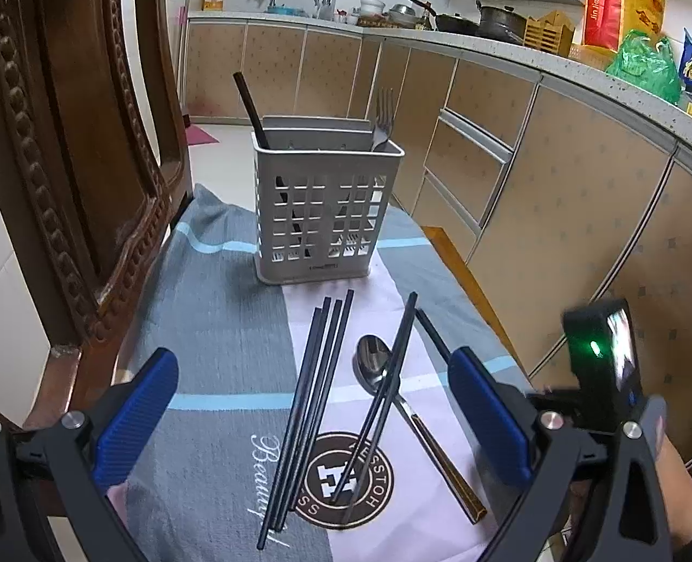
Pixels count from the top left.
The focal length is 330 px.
Operator: Looking at this photo, is the surface at (498,273) or the surface at (281,152) farther from where the picture was taken? Reply in plain English.
Robot: Looking at the surface at (498,273) and the surface at (281,152), the one further back is the surface at (498,273).
Operator: Need depth of the surface at (470,472) from the camera. Measure in inches. Reply in plain English.
Robot: The z-distance from the camera to the surface at (470,472) is 9.1 inches.
Operator: What is the distance between the camera and the surface at (481,163) in inches? Reply in plain English.
Robot: Relative to the camera, the surface at (481,163) sits at a depth of 33.4 inches.
Operator: What depth would a depth sensor at the camera report for the surface at (236,522) in inches? Reply in plain English.
Robot: The estimated depth of the surface at (236,522) from the camera is 7.0 inches.
Operator: Between the surface at (580,351) and the surface at (363,377), which is nearer the lens? Reply in plain English.
Robot: Comparing the surface at (363,377) and the surface at (580,351), the smaller distance from the camera belongs to the surface at (580,351).
Operator: How far do you reckon the surface at (498,273) is from the surface at (363,377) in inches? Reply in plain English.
Robot: In the real scene, the surface at (498,273) and the surface at (363,377) are separated by 26.5 inches, point to point.
